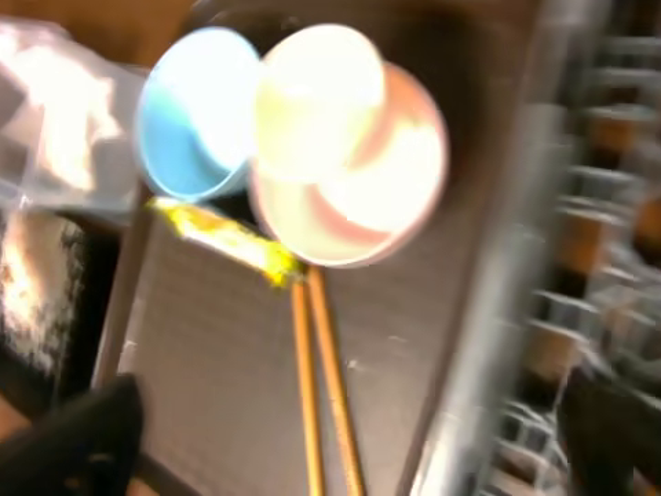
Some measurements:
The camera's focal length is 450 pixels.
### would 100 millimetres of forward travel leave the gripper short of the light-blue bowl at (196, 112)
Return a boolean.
True

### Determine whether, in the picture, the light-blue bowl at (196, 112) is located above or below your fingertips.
Above

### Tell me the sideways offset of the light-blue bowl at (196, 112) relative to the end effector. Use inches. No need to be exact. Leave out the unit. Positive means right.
-5

